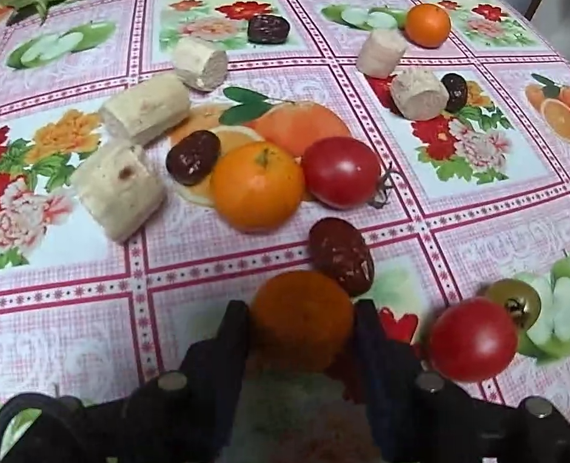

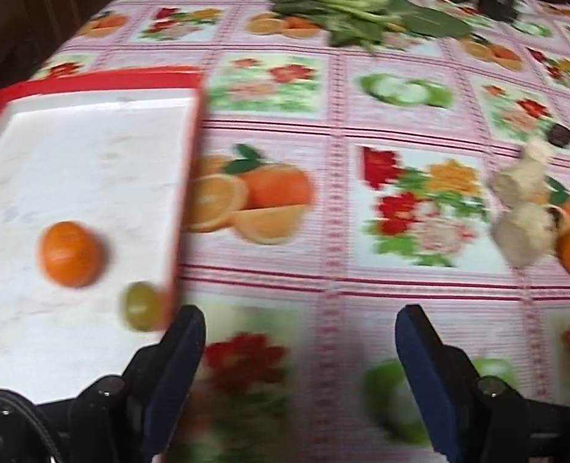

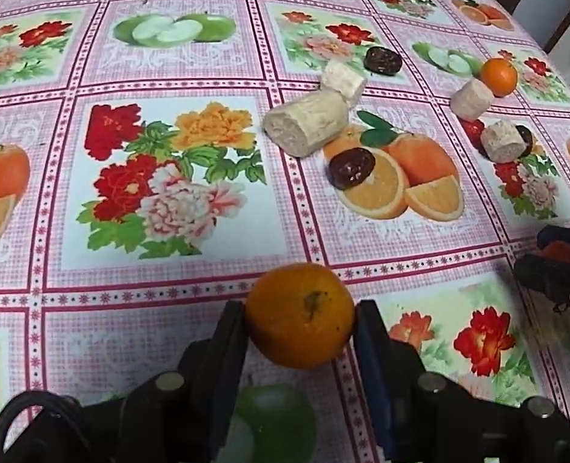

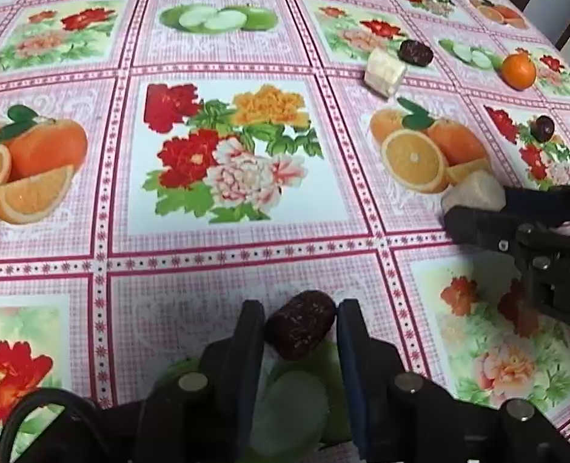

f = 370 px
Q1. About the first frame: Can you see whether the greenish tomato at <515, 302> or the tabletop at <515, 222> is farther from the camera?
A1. The tabletop.

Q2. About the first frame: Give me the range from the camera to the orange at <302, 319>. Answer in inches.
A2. 4.2 in.

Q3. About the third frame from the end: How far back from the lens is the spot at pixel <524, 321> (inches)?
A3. 7.1 in.

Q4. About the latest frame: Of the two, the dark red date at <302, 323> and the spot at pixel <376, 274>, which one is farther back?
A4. The spot at pixel <376, 274>.

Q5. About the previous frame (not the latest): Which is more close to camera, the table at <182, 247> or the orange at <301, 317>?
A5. The orange.

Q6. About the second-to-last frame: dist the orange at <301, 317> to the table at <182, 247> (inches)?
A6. 2.7 in.

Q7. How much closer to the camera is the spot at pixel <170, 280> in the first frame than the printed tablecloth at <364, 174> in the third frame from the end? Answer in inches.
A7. 4.2 in.

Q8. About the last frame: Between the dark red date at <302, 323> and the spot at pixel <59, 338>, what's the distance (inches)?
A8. 3.6 in.

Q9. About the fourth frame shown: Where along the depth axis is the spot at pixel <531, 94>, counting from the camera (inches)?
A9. 11.2 in.

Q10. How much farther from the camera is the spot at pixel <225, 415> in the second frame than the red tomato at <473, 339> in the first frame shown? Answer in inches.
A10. 2.0 in.

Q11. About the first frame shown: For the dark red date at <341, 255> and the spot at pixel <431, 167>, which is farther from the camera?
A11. The spot at pixel <431, 167>.

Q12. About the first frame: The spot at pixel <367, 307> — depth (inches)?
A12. 4.5 in.

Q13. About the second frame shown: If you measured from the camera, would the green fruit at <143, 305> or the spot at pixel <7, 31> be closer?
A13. The green fruit at <143, 305>.

